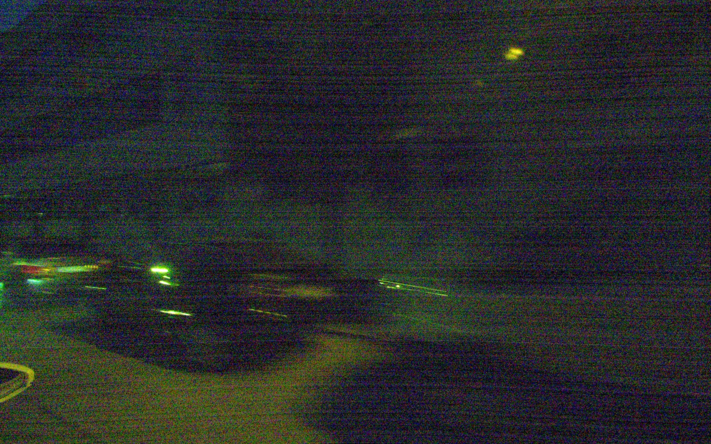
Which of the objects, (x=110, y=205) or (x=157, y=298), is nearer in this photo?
(x=157, y=298)

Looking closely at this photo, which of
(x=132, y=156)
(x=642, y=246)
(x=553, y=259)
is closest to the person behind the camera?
(x=642, y=246)

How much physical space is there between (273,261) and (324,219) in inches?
245

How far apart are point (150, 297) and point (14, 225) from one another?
25895mm

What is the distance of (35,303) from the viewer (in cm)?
801

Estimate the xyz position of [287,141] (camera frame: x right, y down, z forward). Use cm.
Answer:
(-137, -167, 726)

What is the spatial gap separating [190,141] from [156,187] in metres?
3.34

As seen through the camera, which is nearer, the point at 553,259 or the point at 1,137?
the point at 553,259

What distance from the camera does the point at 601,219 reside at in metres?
2.02

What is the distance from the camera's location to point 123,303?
4.83 meters

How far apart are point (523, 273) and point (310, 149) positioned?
6992 mm

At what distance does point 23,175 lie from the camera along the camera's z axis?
19327mm

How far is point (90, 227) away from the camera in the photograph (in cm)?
1716

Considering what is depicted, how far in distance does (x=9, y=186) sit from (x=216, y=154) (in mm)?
17552

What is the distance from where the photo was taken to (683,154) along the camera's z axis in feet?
5.98

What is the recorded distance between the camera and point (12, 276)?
278 inches

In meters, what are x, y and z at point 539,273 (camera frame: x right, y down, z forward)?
(1.03, 0.24, 2.05)

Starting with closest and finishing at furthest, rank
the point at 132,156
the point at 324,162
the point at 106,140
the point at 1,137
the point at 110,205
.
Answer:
the point at 324,162
the point at 132,156
the point at 106,140
the point at 110,205
the point at 1,137

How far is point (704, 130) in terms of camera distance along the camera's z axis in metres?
1.77

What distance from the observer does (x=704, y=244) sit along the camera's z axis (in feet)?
5.74

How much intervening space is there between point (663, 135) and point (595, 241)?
589mm

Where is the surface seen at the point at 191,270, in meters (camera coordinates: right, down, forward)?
(-2.07, 0.50, 4.56)
